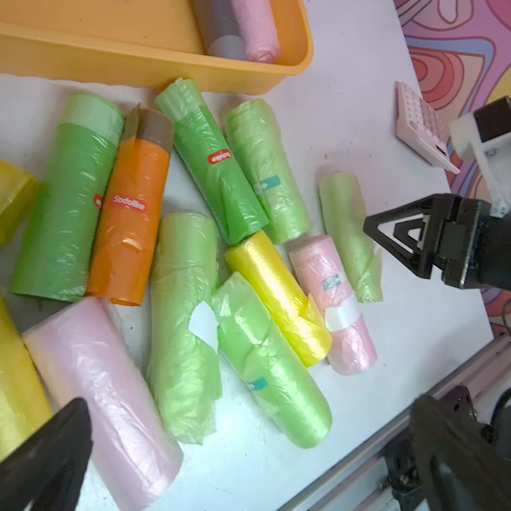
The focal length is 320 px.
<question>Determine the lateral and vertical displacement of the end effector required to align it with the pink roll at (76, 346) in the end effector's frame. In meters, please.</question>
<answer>Shift 0.106 meters left and 0.061 meters down.</answer>
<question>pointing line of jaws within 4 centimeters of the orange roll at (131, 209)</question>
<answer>No.</answer>
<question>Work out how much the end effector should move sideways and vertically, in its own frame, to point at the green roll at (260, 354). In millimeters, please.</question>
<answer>Move 11 millimeters right and 117 millimeters down.</answer>
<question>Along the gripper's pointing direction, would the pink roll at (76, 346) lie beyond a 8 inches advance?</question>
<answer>No.</answer>
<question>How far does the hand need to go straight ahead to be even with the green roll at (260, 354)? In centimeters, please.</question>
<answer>The green roll at (260, 354): 13.5 centimeters.</answer>
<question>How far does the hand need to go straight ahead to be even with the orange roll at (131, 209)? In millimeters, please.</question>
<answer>Around 161 millimeters to go.</answer>
